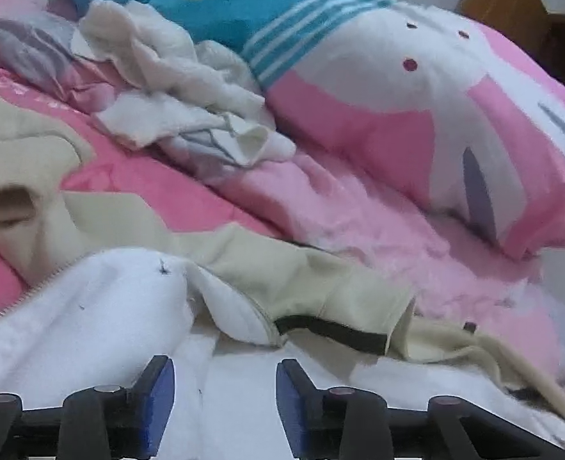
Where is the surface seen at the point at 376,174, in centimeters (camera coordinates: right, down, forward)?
(15.1, -8.9, 75.6)

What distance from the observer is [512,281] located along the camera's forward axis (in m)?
0.743

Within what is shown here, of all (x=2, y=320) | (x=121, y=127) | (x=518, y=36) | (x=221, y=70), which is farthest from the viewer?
(x=518, y=36)

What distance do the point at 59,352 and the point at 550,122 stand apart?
773 millimetres

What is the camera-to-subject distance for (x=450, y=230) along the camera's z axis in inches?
29.78

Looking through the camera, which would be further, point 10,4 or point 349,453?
point 10,4

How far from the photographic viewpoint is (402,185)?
0.750 metres

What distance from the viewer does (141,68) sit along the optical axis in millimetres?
567

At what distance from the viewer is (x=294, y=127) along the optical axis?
0.755 m

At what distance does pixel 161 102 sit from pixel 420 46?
393 millimetres

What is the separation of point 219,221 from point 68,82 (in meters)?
0.284

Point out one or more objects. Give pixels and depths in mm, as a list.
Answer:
- crumpled garment [172,92]: 579 mm
- rolled quilt [402,92]: 675 mm
- white garment [108,323]: 169 mm

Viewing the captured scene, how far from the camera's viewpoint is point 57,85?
1.799ft

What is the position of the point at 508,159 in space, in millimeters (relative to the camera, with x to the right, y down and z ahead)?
(348, -109, 674)

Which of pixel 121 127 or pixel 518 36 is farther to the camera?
pixel 518 36

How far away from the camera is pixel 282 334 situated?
0.351 meters

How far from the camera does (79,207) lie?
31.6 centimetres

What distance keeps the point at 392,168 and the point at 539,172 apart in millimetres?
241
